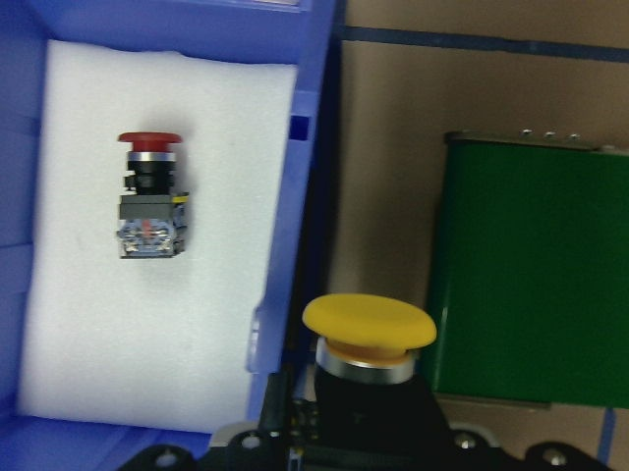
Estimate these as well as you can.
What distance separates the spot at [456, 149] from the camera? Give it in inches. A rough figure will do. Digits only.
11
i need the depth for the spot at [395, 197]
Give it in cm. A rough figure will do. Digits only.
34
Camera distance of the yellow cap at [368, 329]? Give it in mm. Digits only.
141
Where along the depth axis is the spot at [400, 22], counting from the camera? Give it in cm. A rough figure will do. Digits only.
33
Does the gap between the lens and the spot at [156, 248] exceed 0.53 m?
No
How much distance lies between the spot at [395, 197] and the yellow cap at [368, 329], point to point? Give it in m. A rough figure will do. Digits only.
0.21
